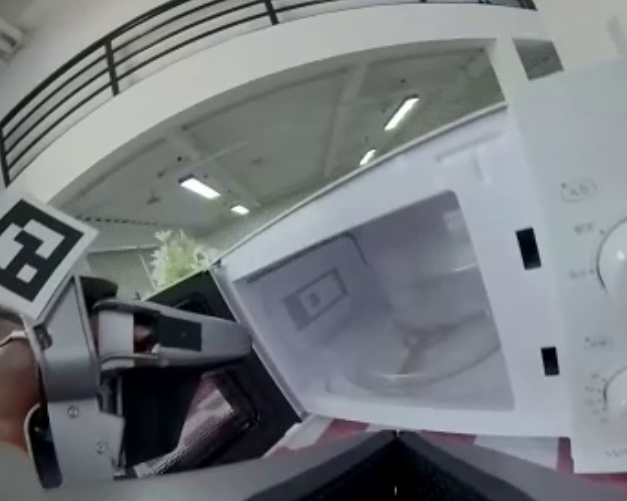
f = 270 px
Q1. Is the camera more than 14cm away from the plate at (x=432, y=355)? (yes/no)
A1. Yes

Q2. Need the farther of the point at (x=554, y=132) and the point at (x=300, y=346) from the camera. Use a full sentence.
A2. Comparing the point at (x=300, y=346) and the point at (x=554, y=132), the more distant object is the point at (x=300, y=346).

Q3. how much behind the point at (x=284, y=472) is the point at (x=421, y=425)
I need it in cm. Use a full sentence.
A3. Compared with the point at (x=284, y=472), the point at (x=421, y=425) is farther from the lens by 14.7cm.

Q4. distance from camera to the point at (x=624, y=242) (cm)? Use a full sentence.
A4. The distance between the lens and the point at (x=624, y=242) is 5.8cm.

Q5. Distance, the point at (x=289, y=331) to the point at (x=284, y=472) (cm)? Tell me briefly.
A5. Straight-line distance, the point at (x=289, y=331) to the point at (x=284, y=472): 34.2cm.

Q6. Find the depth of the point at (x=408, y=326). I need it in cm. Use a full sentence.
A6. The z-distance from the camera to the point at (x=408, y=326) is 40.2cm.

